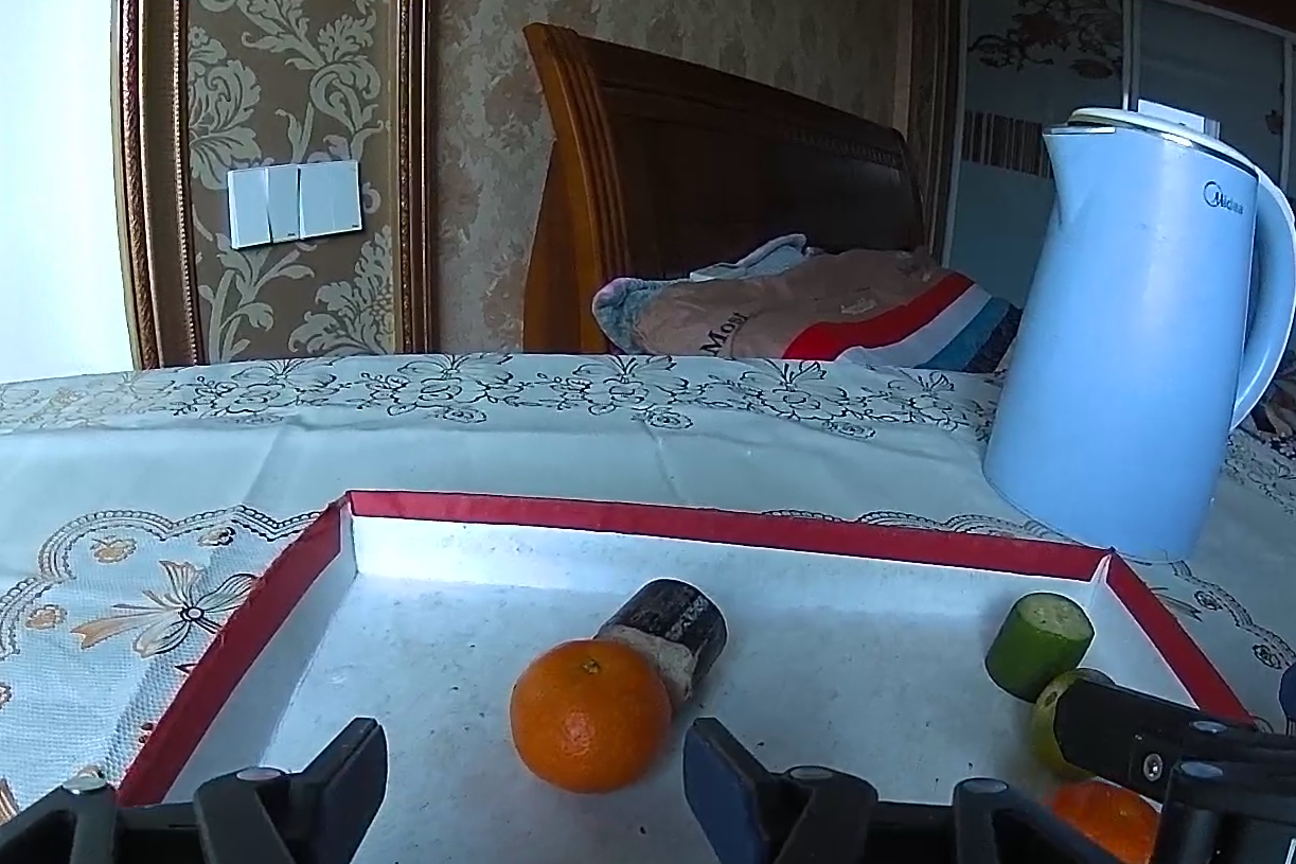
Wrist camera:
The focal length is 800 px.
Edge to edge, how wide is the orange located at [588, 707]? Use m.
0.042 meters

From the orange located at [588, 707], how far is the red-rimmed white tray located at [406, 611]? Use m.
0.104 meters

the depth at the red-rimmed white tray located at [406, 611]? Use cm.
28.1 centimeters

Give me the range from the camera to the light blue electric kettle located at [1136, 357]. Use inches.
12.2 inches

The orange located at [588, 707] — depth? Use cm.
19.8 centimeters

